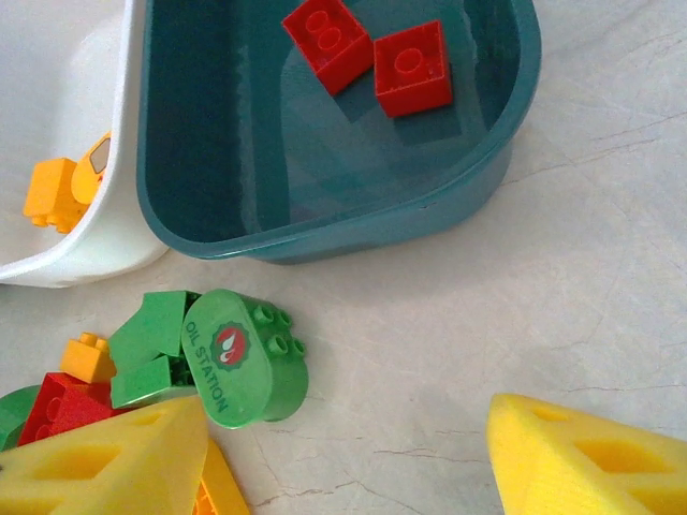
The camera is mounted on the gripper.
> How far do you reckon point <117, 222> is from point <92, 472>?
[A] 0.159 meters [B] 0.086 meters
[A]
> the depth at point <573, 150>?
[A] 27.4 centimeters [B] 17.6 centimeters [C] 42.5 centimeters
[B]
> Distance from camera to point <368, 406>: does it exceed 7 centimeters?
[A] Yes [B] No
[A]
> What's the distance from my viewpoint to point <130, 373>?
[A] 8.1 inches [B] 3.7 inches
[A]
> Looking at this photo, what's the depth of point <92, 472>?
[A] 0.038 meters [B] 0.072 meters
[B]
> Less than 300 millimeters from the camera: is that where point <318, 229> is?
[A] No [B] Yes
[B]
